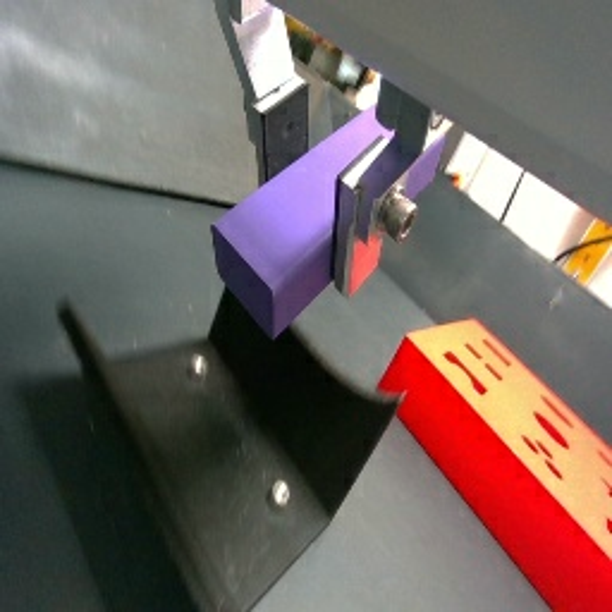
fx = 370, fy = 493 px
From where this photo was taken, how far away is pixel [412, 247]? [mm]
~601 mm

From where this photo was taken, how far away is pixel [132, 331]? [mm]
~233 mm

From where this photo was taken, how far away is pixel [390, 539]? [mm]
~228 mm

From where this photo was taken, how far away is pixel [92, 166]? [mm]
~320 mm

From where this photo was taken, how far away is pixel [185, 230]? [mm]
~358 mm

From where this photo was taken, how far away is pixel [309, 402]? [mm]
~208 mm

